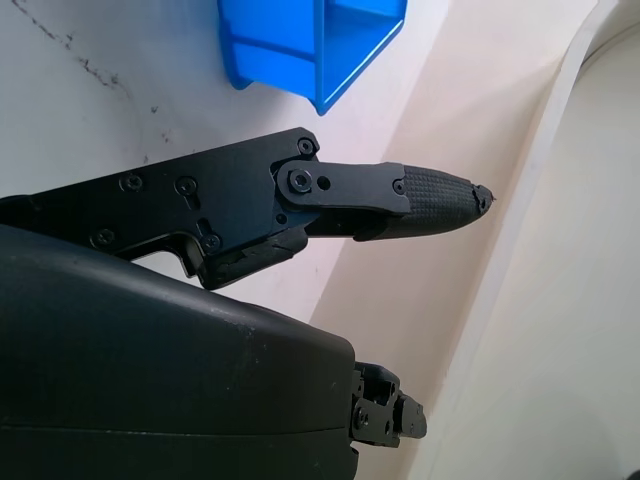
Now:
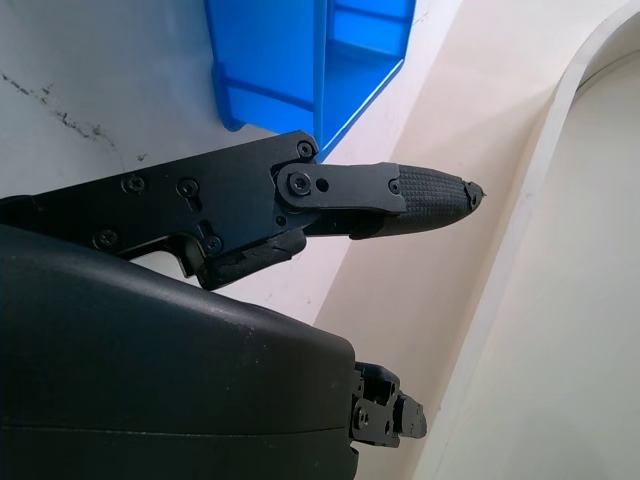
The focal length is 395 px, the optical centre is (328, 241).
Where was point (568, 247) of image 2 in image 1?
[574, 220]
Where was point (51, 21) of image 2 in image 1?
out of view
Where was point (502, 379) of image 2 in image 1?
[507, 350]
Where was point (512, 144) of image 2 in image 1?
[517, 118]
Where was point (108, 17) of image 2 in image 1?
out of view
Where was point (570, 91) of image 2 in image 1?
[576, 62]
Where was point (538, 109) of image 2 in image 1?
[544, 82]
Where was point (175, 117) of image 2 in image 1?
[185, 72]
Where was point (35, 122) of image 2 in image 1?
[60, 65]
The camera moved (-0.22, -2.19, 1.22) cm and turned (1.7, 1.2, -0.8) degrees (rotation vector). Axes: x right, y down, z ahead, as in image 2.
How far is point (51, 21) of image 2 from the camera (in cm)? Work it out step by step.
Match in image 1: out of view, so can't triangulate
Depth by eye ≈ 12.8 cm
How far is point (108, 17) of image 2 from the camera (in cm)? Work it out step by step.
Match in image 1: out of view, so can't triangulate
Depth by eye ≈ 14.4 cm
